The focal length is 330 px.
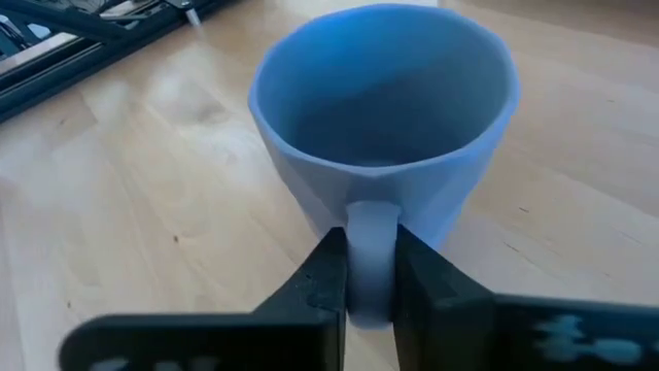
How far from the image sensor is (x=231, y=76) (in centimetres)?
32.4

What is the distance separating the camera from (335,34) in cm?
14.4

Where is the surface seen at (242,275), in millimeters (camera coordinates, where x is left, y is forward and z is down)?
(49, 191, 50)

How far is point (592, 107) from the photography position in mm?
213

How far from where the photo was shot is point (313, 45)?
142mm

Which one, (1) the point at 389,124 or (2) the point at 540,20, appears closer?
(1) the point at 389,124

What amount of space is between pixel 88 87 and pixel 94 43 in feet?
0.185

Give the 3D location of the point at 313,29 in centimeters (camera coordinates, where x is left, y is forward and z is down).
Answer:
(0.7, 13.9, -6.5)

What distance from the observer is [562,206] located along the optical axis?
0.177m

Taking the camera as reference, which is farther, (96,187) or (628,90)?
(96,187)

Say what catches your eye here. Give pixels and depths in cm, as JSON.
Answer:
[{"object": "pale purple mug", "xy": [386, 155], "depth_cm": 18.1}]

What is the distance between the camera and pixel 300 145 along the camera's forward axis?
6.07 inches

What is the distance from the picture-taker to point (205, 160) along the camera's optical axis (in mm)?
257

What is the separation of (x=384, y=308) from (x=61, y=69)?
45.0 cm

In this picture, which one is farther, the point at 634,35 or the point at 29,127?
the point at 29,127

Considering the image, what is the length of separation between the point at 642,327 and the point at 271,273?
169mm

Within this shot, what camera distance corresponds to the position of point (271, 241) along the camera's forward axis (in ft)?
0.659

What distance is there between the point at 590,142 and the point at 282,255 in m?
0.194
